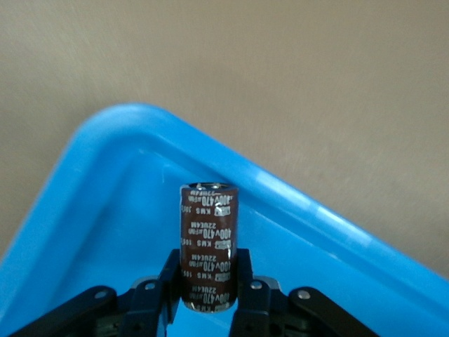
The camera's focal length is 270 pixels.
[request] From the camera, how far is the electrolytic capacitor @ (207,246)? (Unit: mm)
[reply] approximately 123 mm
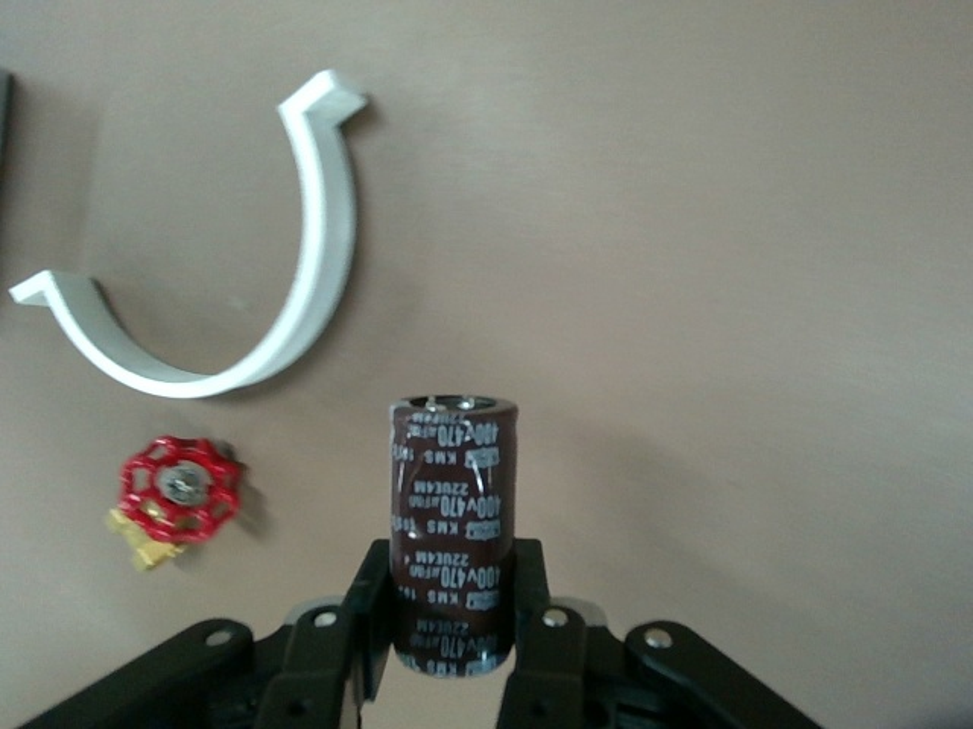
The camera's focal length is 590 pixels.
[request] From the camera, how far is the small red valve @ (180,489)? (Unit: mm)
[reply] approximately 262 mm
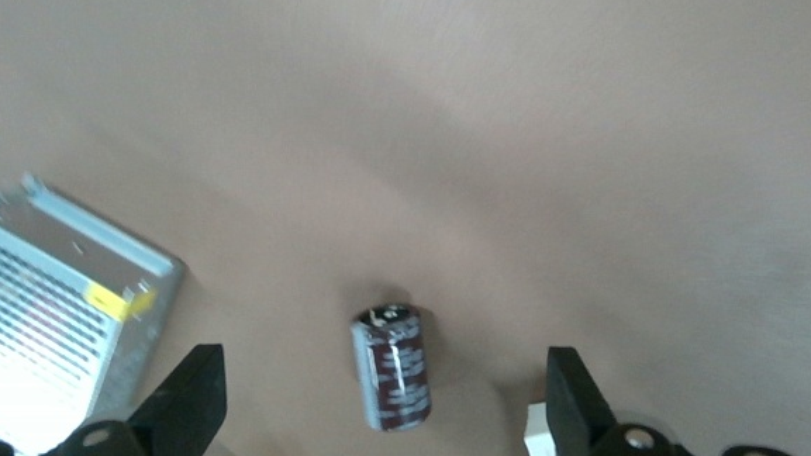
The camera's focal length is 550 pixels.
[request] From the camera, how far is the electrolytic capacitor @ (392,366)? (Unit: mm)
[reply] approximately 234 mm
